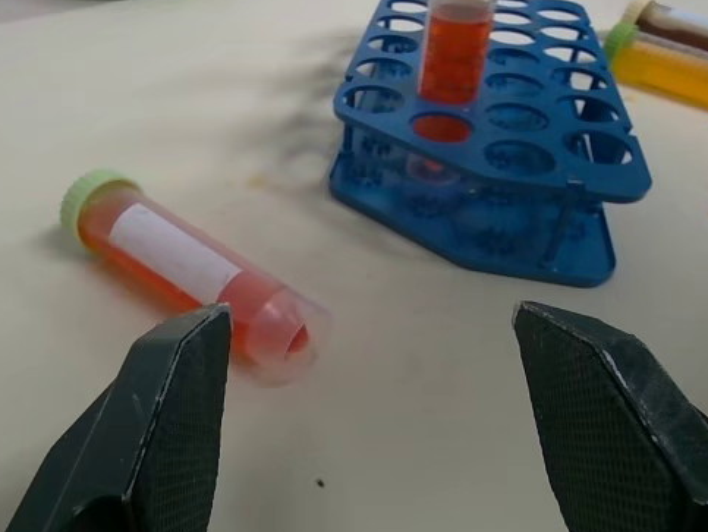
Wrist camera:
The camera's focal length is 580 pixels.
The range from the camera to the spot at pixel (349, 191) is 26.7 centimetres.
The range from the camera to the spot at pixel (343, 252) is 24.1 centimetres.
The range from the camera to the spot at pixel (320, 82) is 36.4 centimetres.
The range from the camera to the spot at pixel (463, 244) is 24.4 centimetres.
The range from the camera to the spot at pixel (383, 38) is 32.0 centimetres.
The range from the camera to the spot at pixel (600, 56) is 31.4 centimetres.
